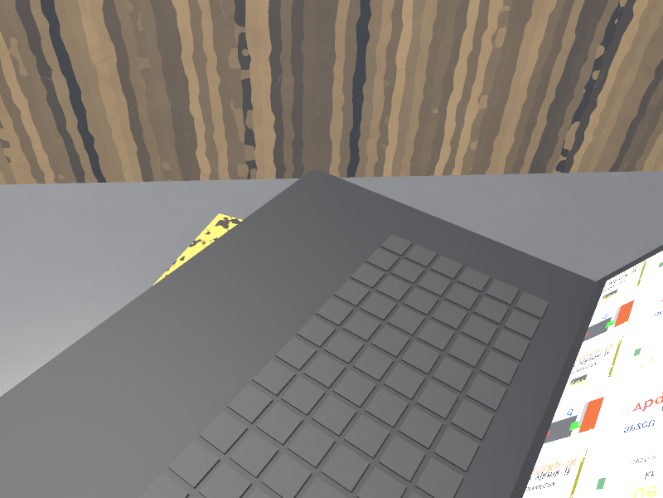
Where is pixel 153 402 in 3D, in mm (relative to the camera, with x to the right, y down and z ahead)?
(-88, 76, 255)

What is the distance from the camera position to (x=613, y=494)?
6.99 inches

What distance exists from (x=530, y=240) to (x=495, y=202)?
1.94 inches

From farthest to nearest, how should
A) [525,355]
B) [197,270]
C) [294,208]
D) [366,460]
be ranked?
[294,208] → [197,270] → [525,355] → [366,460]

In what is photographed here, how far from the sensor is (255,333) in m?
0.291

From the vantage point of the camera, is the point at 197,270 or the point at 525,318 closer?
the point at 525,318

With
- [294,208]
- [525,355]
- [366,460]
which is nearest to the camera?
[366,460]

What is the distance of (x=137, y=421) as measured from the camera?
24.7 cm

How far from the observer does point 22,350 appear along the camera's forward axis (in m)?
0.290

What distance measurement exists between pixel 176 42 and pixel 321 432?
34.2cm

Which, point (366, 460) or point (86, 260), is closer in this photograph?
point (366, 460)

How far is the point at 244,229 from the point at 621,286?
241 mm

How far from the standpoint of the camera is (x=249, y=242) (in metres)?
0.350

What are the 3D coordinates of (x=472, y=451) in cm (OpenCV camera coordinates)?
(6.6, 9.5, 24.1)

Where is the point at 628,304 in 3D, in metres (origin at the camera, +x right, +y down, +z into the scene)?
(0.159, 0.030, 0.275)

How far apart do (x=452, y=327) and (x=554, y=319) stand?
64 millimetres

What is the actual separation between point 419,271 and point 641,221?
205mm

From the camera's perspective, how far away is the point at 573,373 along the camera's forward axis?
0.265m

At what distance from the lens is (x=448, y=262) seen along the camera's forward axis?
34.1cm

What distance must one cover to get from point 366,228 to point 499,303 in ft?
0.345

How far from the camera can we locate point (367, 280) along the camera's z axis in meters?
0.325

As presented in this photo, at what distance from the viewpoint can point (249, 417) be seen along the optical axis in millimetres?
250

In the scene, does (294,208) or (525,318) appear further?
(294,208)
